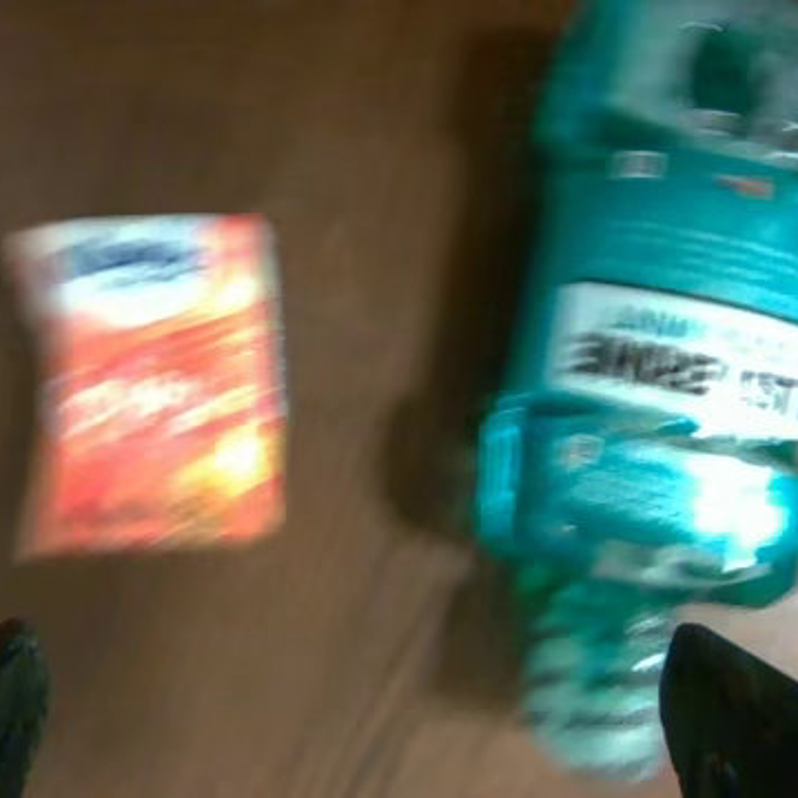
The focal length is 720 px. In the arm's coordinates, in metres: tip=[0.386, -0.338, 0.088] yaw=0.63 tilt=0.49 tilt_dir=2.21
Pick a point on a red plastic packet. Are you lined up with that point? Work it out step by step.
Red plastic packet: pixel (147, 287)
Where the gripper would land: (353, 550)
Gap right in the image ≈ -0.049 m
Gap up in the image ≈ 0.064 m
Image right, in the arm's axes = (cos(yaw), sin(yaw)) = (cos(0.63), sin(0.63)) = (0.808, 0.589)
Image up, in the arm's axes = (-sin(yaw), cos(yaw)) = (-0.589, 0.808)
Move = gap right × image right + gap up × image up = -0.049 × (0.808, 0.589) + 0.064 × (-0.589, 0.808) = (-0.077, 0.023) m
Target = tip + move = (0.386, -0.338) + (-0.077, 0.023) = (0.309, -0.315) m
Distance to move = √((-0.077)² + 0.023²) = 0.080 m
Lined up (within 0.02 m)? 0.080 ≥ 0.02, so no
